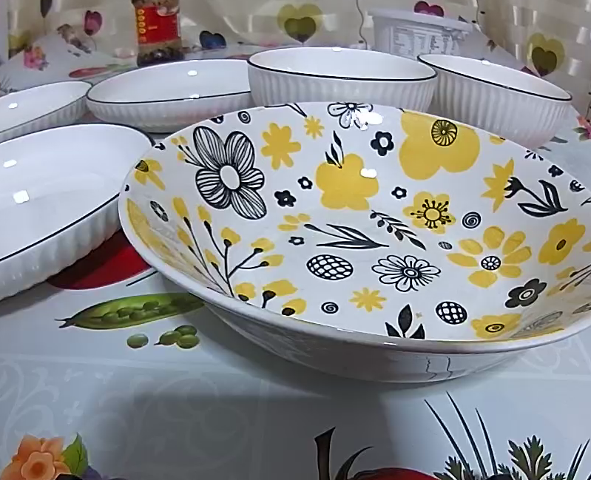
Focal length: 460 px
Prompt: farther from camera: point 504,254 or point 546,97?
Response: Point 546,97.

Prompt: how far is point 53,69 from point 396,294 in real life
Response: About 70.7 centimetres.

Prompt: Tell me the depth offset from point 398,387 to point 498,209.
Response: About 5.9 centimetres.

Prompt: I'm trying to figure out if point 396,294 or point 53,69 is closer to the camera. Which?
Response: Point 396,294.

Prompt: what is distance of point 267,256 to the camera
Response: About 18.2 centimetres.

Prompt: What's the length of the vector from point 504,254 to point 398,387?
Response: About 8.4 centimetres.

